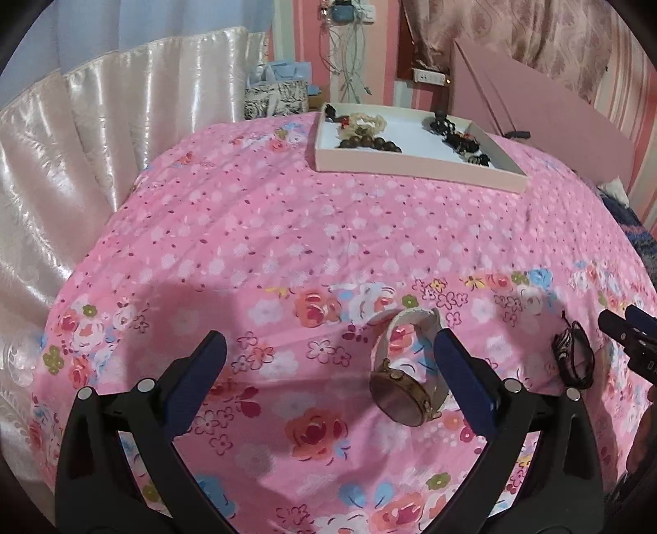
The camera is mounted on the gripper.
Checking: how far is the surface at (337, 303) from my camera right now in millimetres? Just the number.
195
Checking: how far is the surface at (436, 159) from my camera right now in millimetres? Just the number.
293
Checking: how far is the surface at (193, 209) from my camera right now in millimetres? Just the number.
251
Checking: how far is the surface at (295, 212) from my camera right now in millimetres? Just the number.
266
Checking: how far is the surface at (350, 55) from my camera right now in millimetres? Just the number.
829
